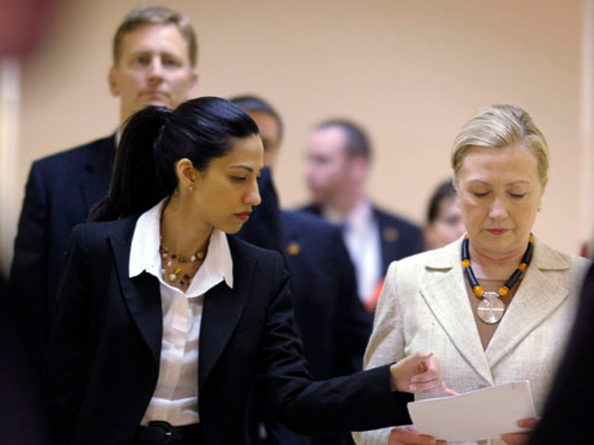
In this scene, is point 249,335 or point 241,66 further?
point 241,66

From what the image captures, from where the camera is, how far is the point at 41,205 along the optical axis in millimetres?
8069

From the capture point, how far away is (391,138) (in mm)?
19455

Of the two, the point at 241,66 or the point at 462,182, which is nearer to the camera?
the point at 462,182

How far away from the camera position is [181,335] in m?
6.56

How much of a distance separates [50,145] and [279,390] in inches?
380

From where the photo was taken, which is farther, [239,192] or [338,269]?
[338,269]

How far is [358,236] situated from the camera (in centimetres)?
1619

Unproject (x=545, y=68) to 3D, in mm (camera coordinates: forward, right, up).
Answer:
(17910, 1842, 1145)

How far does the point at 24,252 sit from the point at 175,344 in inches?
60.4

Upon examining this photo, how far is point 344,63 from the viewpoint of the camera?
63.8 feet

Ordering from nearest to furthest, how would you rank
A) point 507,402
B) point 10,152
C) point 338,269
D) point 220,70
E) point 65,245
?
point 10,152
point 507,402
point 65,245
point 338,269
point 220,70

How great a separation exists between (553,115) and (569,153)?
120 centimetres

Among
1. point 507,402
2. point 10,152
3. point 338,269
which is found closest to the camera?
point 10,152

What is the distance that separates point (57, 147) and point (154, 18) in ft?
22.9

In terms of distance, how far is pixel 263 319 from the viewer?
675 centimetres

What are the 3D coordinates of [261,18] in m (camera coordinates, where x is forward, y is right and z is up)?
(19.02, -0.28, 1.61)

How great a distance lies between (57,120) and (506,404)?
1080 centimetres

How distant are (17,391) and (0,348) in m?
0.06

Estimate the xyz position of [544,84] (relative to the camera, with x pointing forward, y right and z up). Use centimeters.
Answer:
(1772, 182, 102)

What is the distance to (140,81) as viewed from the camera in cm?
898

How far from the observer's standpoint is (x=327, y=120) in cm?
1903

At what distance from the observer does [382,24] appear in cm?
1935
